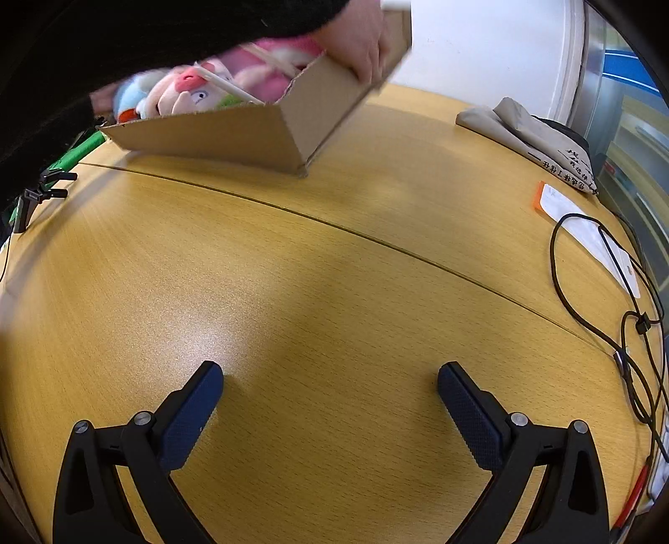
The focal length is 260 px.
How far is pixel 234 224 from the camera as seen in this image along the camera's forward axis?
171mm

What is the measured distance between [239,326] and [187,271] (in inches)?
2.33

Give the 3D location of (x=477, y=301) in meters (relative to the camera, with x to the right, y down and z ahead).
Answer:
(0.087, 0.010, 0.133)

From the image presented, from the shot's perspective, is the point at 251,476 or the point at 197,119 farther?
the point at 197,119

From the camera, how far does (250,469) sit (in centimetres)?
8.7

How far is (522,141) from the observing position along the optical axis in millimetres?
292

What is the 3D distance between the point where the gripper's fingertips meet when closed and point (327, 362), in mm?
13

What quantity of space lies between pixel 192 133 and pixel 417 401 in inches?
10.95

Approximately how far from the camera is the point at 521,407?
94mm

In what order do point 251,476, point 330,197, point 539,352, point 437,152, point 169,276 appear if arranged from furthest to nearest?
point 437,152
point 330,197
point 169,276
point 539,352
point 251,476

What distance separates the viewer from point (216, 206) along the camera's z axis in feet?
0.607

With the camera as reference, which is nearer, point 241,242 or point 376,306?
point 376,306

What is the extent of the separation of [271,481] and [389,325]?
9.5 cm

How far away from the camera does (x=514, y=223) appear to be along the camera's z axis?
17.8 cm

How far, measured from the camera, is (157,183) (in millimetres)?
221

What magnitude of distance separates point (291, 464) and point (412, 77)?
0.872m

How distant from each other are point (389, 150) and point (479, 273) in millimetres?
177

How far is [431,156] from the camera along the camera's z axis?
244 millimetres

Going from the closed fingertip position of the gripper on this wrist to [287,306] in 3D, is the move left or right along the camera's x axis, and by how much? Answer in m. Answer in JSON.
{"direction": "left", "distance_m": 0.025}

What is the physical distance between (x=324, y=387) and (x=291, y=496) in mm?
55

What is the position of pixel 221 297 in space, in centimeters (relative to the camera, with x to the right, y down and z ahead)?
(-6.3, 0.7, 13.7)

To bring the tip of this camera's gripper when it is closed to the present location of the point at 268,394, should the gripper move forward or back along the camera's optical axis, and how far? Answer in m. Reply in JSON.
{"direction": "back", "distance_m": 0.022}

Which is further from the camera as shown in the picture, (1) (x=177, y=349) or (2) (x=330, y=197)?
(2) (x=330, y=197)

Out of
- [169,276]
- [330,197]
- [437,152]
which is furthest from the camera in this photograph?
[437,152]

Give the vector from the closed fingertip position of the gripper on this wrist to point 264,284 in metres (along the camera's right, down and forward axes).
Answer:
(-0.039, -0.037, 0.012)

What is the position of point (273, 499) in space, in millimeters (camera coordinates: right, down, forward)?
(-25, 93, 79)

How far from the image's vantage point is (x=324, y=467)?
89 millimetres
